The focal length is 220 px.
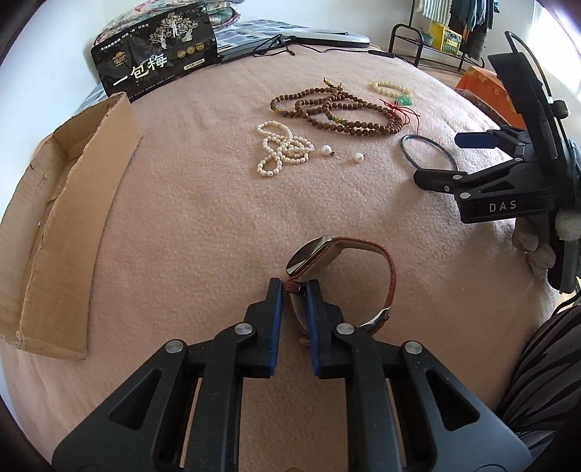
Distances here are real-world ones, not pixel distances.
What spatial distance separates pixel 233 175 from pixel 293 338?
12.5cm

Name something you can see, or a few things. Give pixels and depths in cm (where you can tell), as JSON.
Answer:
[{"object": "wristwatch", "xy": [329, 260]}, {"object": "black printed pouch", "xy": [156, 62], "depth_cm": 27.1}, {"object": "pink blanket", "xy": [203, 218], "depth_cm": 14.9}, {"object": "cardboard box", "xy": [55, 225]}]

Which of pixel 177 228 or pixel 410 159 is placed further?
pixel 410 159

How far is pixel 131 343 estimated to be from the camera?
10.3 centimetres

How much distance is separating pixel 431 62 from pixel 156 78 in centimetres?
262.2

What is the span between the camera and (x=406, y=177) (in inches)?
6.71

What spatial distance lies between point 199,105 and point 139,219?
177mm

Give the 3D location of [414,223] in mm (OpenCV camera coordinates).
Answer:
(90, -4, 147)

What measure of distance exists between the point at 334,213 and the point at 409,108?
22.0 centimetres

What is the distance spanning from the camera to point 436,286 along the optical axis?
12.2 cm

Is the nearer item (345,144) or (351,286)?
(351,286)

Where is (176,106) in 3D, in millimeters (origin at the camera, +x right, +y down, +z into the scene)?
(-159, -169, 246)

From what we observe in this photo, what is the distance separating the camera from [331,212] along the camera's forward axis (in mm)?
150

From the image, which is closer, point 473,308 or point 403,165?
point 473,308

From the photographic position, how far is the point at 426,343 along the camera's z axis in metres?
0.104

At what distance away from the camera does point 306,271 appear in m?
0.121

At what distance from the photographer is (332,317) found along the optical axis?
90 millimetres

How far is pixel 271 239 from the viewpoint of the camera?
140 millimetres
